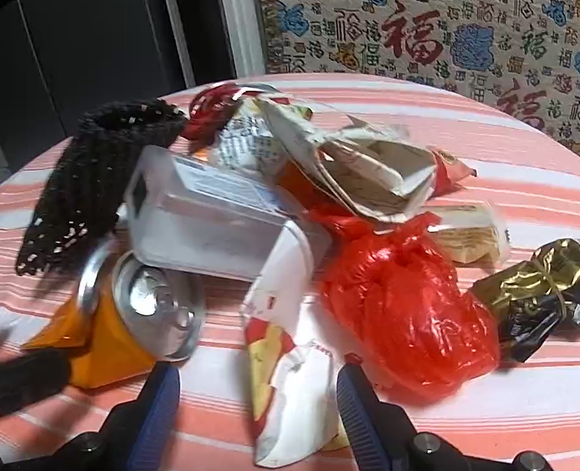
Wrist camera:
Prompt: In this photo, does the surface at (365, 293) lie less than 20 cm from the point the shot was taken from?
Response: yep

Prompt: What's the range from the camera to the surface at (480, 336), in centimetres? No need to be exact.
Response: 12 cm

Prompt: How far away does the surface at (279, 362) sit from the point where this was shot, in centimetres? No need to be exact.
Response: 14 cm

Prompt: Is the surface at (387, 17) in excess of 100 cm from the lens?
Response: nope

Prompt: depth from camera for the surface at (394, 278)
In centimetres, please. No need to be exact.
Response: 14 cm

